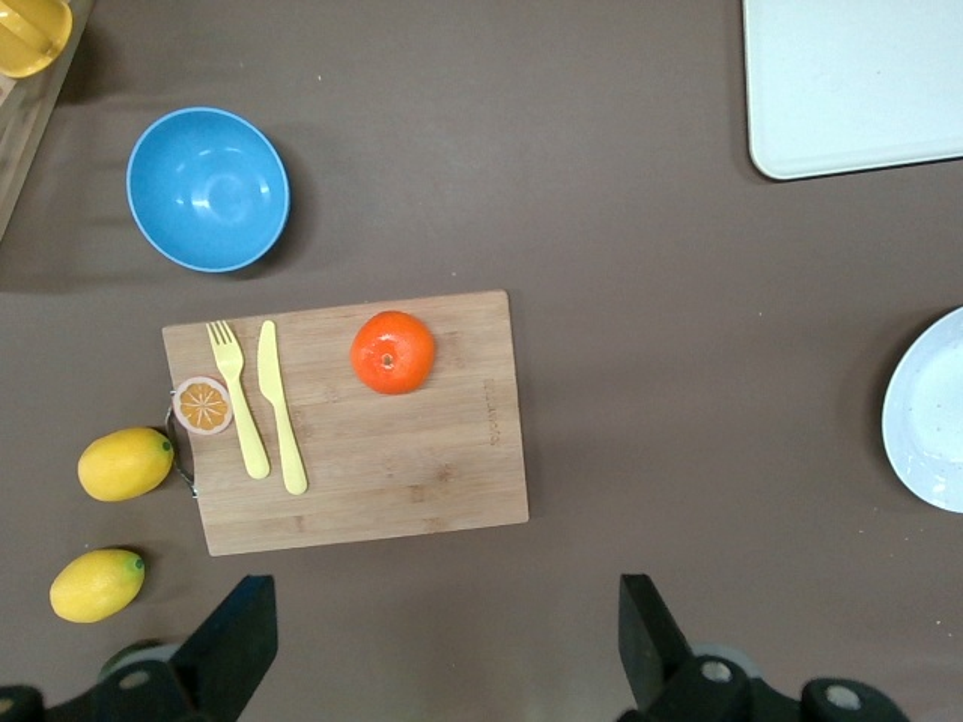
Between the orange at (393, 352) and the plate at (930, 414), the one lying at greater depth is the plate.
